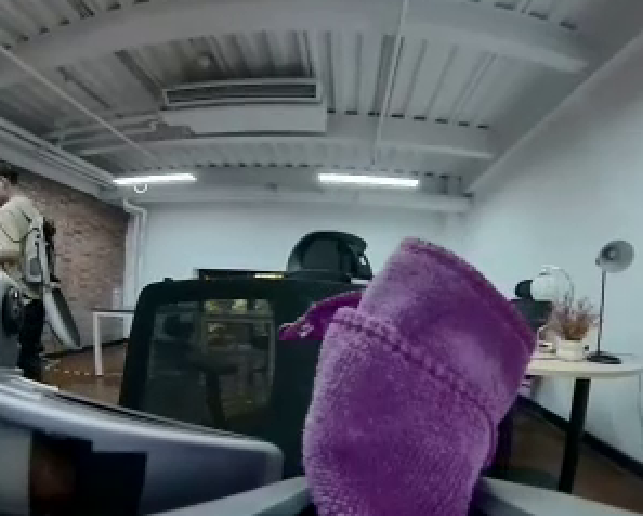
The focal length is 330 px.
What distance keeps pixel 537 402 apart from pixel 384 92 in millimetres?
3257

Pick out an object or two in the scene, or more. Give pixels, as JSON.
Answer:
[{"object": "person", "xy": [22, 278]}]

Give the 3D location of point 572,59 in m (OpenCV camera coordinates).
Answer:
(1.596, -1.443, 1.704)

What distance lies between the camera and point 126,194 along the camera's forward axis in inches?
199.21

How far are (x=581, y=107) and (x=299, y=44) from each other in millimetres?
2260

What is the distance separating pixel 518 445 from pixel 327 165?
4.354m

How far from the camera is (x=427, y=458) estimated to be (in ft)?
0.205

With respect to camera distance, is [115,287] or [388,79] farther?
[115,287]

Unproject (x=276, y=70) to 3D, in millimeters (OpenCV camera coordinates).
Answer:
(-458, -1721, 2950)

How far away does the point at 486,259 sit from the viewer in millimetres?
3690

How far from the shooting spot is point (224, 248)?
531.9 centimetres

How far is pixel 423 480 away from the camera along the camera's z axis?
6.1 cm

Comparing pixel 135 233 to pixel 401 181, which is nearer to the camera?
pixel 401 181

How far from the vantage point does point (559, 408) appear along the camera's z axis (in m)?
1.908

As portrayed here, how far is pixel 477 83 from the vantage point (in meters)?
2.703

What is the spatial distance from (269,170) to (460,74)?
314.9 centimetres

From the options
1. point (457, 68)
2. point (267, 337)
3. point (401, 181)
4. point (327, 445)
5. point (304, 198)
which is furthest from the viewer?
point (304, 198)

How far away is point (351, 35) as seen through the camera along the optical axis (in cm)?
242.7
